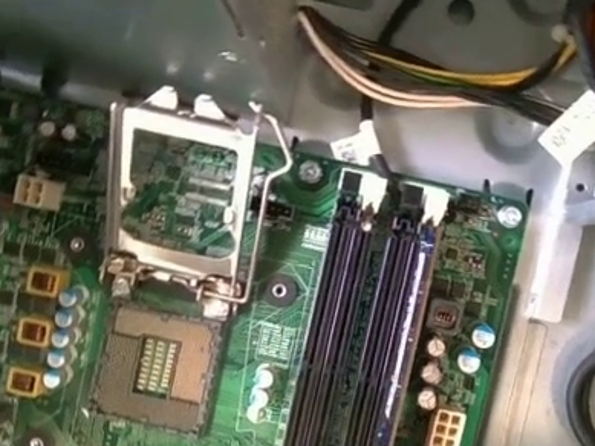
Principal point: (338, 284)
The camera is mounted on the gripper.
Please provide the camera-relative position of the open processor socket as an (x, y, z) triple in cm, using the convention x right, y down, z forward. (-6.3, 2.7, 21.7)
